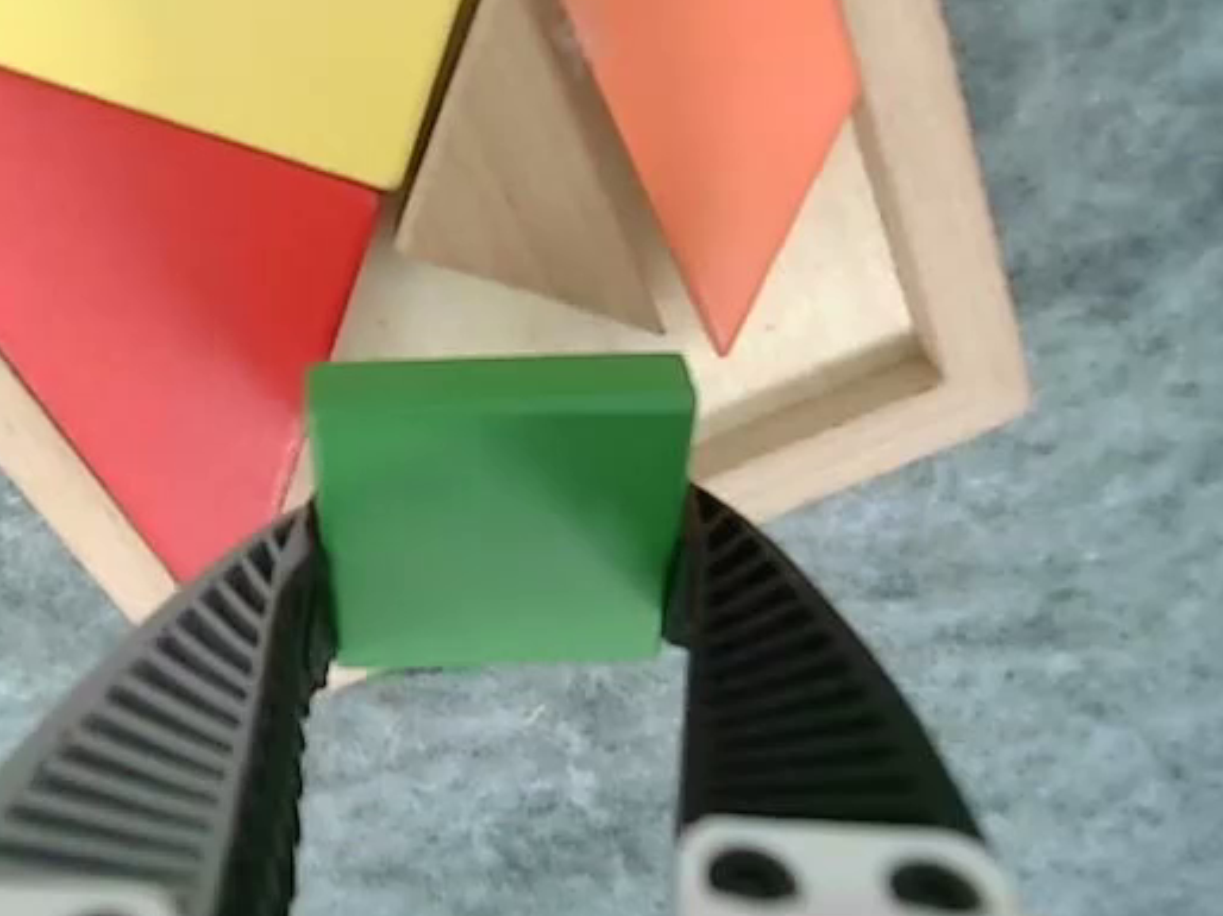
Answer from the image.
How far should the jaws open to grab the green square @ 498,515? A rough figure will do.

4 cm

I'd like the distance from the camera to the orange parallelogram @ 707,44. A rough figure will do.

11 cm

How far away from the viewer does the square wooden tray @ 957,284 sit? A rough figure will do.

13 cm

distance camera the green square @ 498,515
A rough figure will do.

11 cm

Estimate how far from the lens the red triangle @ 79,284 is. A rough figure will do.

12 cm

